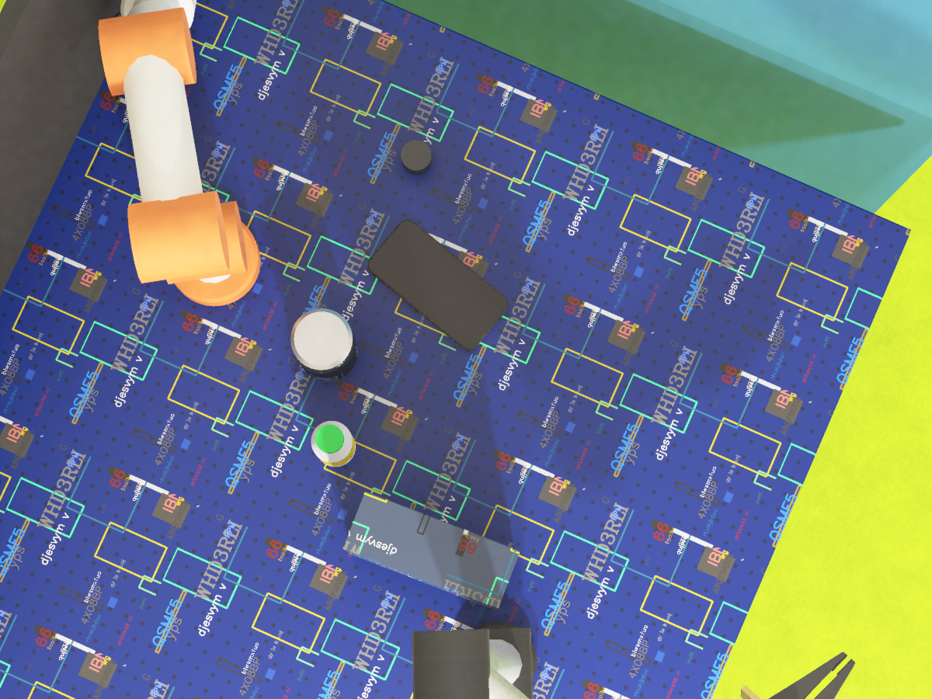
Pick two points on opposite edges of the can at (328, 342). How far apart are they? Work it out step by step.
Physical size: about 6.4 cm
Opposite edges: (297, 358), (351, 331)
Size in pixels = sqrt((351 - 297)^2 + (358 - 331)^2) = 60 px
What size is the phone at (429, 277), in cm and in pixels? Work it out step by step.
Physical size: about 15.4 cm
Opposite edges: (385, 241), (491, 328)
Size in pixels = sqrt((491 - 385)^2 + (328 - 241)^2) = 137 px
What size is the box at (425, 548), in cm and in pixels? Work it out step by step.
Physical size: about 16.9 cm
Opposite edges: (353, 520), (508, 580)
Size in pixels = sqrt((508 - 353)^2 + (580 - 520)^2) = 166 px
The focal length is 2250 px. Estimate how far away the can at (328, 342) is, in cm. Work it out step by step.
Depth = focal length * physical size / size in pixels = 2250 * 6.4 / 60 = 240.0 cm
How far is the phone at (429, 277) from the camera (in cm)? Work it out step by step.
Depth = focal length * physical size / size in pixels = 2250 * 15.4 / 137 = 252.9 cm
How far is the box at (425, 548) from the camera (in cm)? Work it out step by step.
Depth = focal length * physical size / size in pixels = 2250 * 16.9 / 166 = 229.1 cm
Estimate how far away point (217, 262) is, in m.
2.138
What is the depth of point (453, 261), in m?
2.512
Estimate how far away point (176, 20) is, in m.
2.223
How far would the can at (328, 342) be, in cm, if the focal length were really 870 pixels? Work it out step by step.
Depth = focal length * physical size / size in pixels = 870 * 6.4 / 60 = 92.8 cm
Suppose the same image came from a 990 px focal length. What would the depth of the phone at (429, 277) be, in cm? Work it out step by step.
Depth = focal length * physical size / size in pixels = 990 * 15.4 / 137 = 111.3 cm
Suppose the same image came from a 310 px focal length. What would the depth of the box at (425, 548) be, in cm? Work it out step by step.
Depth = focal length * physical size / size in pixels = 310 * 16.9 / 166 = 31.6 cm
